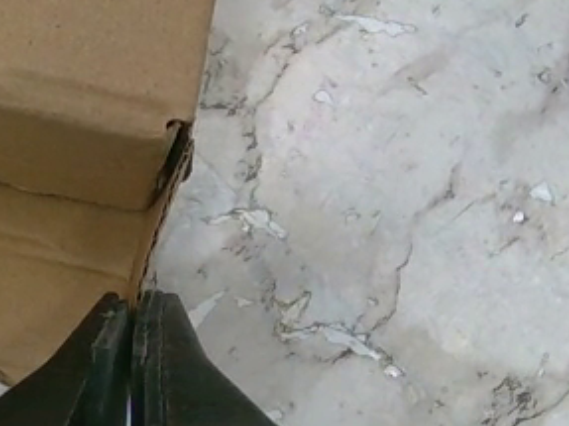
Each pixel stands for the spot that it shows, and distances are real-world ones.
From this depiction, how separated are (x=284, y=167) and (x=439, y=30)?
0.171 ft

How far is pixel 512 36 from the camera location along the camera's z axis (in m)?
0.199

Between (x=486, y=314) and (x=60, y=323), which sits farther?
(x=486, y=314)

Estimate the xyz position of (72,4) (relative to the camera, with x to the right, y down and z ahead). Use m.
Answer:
(-0.034, -0.033, 0.121)

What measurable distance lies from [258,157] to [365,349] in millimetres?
50

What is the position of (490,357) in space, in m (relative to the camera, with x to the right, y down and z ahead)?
(0.046, 0.033, 0.183)

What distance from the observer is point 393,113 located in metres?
0.189

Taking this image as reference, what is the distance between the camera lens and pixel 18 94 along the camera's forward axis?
4.61 inches

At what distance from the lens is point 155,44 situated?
123 mm

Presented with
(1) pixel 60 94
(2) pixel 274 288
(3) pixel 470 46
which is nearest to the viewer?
(1) pixel 60 94

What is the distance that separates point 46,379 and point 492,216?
124mm

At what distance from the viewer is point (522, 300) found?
187 millimetres

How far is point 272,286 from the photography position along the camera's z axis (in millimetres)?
176

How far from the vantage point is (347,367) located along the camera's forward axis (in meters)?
0.176

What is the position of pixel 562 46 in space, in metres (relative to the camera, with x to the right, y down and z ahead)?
(0.067, -0.041, 0.201)

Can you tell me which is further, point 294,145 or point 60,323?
point 294,145

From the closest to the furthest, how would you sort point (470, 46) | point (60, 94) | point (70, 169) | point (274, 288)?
point (60, 94) < point (70, 169) < point (274, 288) < point (470, 46)

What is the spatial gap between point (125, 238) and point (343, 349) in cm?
5.5

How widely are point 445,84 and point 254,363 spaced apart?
0.081 meters

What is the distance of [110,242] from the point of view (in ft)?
0.535

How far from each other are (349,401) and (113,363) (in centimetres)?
8.1

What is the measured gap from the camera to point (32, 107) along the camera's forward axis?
0.118 meters

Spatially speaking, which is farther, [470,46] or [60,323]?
[470,46]
